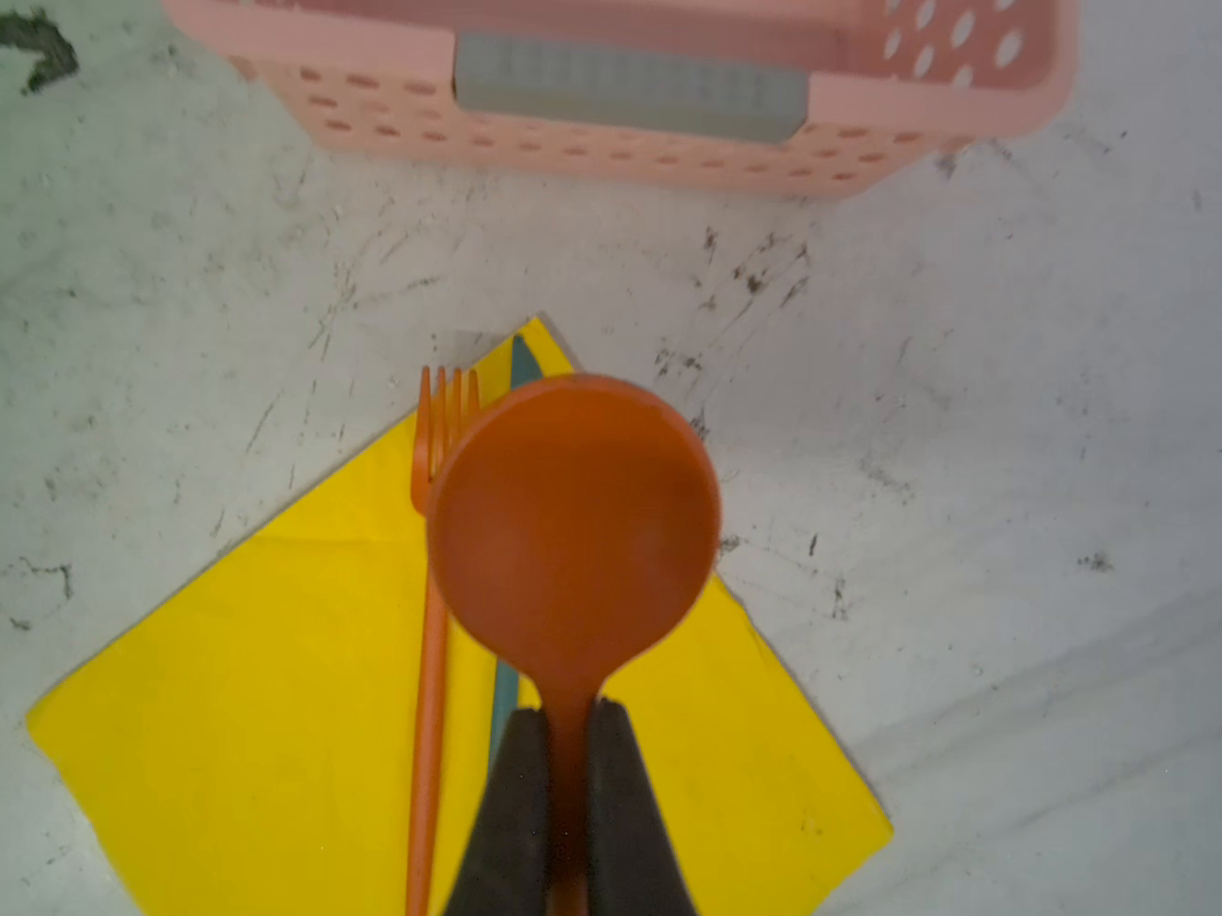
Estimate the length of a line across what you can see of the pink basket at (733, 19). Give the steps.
Real size ~ 20.2 cm
Edge pixels: (176, 22), (1076, 22)
Size in the image = 1076 - 176 = 900 px
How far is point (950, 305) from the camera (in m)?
0.227
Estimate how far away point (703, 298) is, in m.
0.220
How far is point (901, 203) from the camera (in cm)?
22.8
